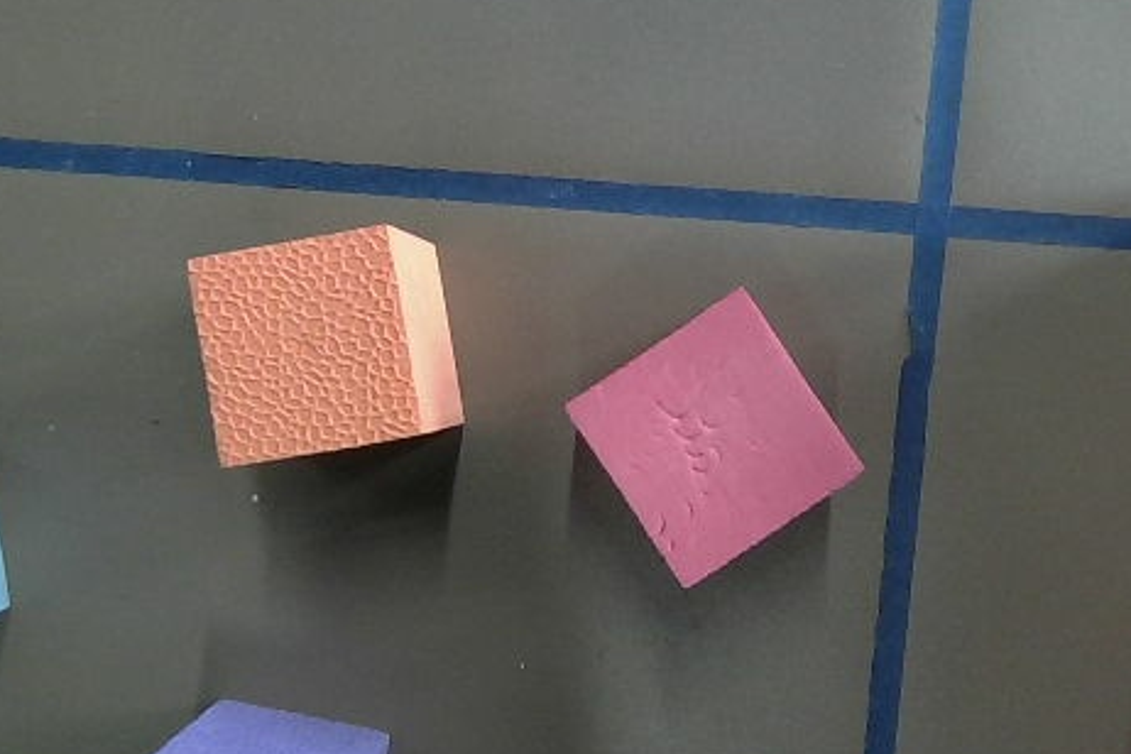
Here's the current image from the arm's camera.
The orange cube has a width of 75 mm.
